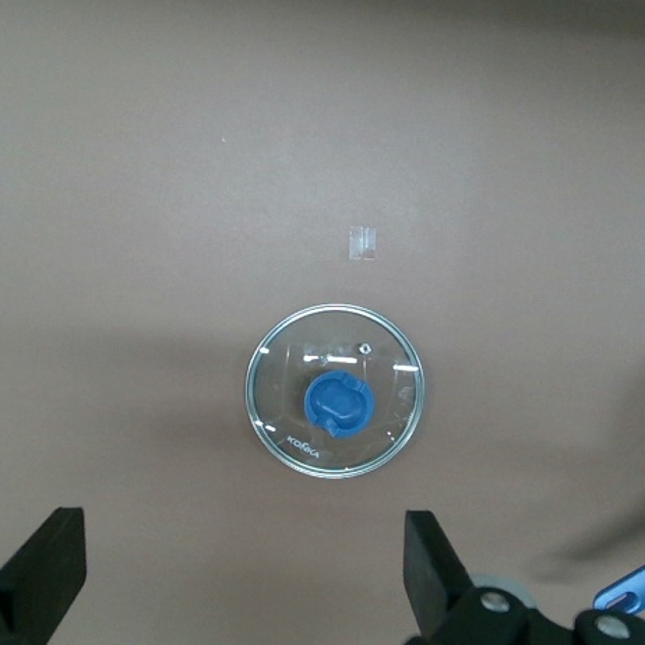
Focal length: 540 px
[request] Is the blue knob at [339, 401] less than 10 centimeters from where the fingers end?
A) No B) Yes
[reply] A
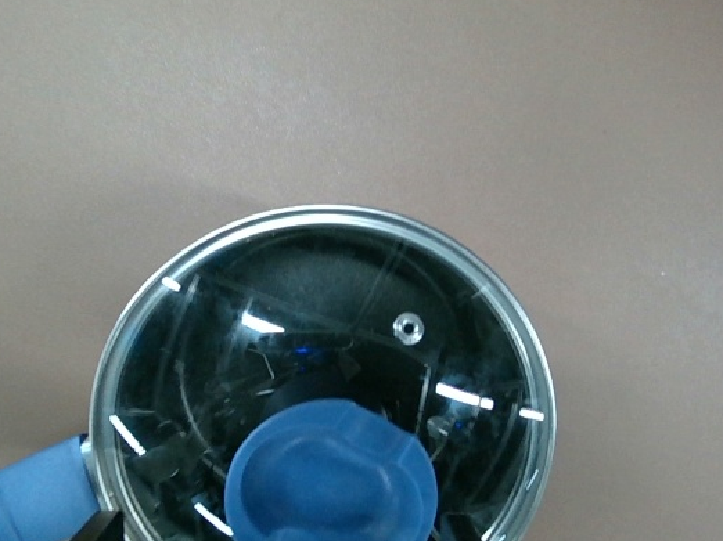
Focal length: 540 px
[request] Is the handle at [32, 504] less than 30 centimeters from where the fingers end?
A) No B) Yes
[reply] B
